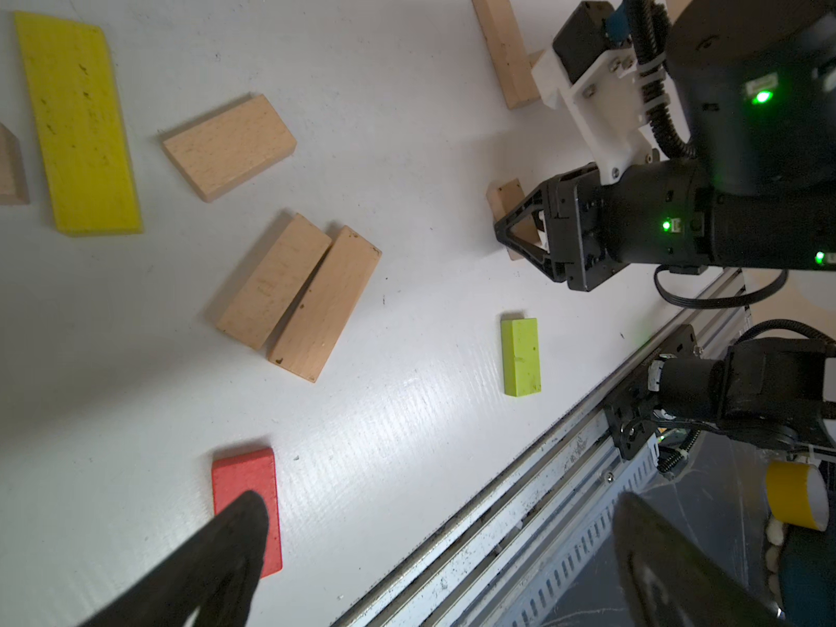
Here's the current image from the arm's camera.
What is the distance between the camera and the red block located at (x=241, y=473)? Report lengths in m. Reply in plain English. Answer: Close to 0.182 metres.
Measure the sideways offset of the green block located at (x=520, y=336) from the jaws. Report lengths in m. Reply in plain English. Answer: It comes to 0.067 metres right.
How far in front of the tool tip does the green block located at (x=520, y=336) sit along the approach axis, ignoring sideways offset? Report lengths in m. Reply in plain English. Answer: The green block located at (x=520, y=336): 0.186 metres.
Looking at the gripper, is the red block located at (x=241, y=473) off to its left or its right? Reply in plain English. Answer: Left, no doubt.
